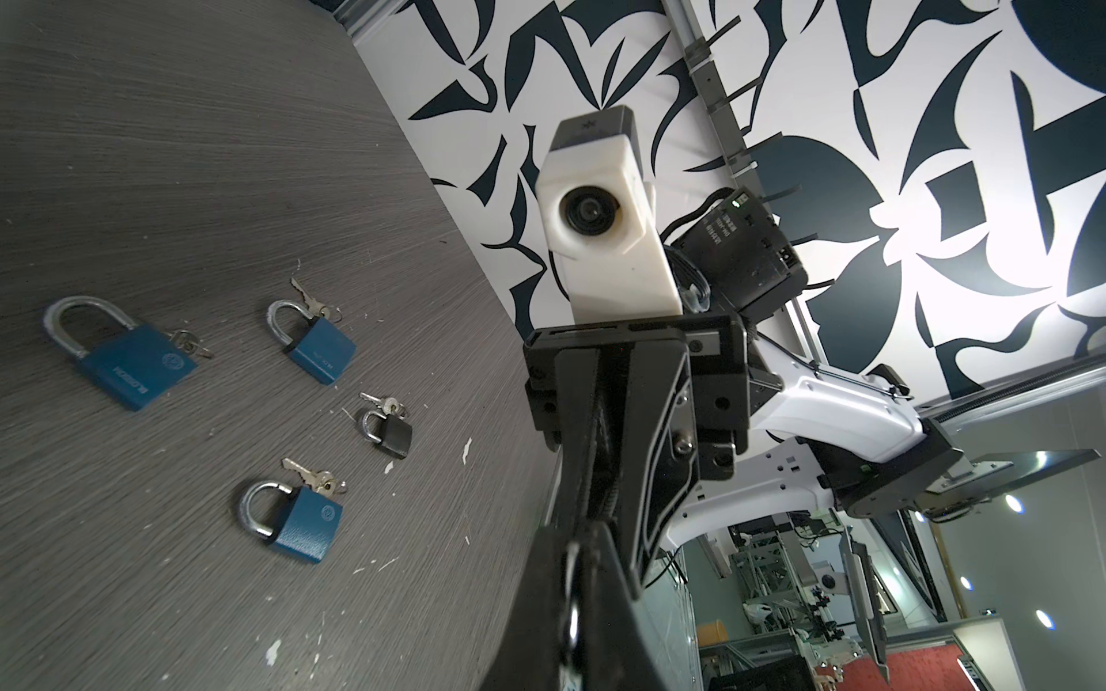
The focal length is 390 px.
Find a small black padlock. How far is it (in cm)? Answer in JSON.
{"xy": [393, 440], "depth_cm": 35.3}
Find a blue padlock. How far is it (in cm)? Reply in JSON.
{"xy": [324, 351], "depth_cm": 32.2}
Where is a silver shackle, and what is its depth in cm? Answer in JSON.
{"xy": [251, 524], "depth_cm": 23.9}
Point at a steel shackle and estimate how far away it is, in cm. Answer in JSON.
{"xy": [278, 306], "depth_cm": 30.8}
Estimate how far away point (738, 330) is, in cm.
16.1
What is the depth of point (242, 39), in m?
0.40
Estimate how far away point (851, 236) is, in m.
0.62
